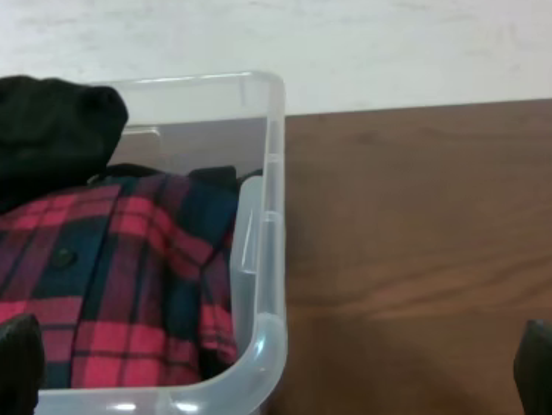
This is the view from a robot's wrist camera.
Left or right: where is the plaid shirt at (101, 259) relative to the jaws? Reply in plain English.
Should be left.
How much more forward travel do the fingers need to be level with the container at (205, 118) (cm)? Round it. Reply in plain English.
Approximately 27 centimetres.
For alignment with the container, what lateral step should the arm take (cm)? Round it. Reply in plain English.
That's 6 centimetres left.
Advance the TCP 17 centimetres along its approach direction: would it remain short of the plaid shirt? Return a boolean.
False
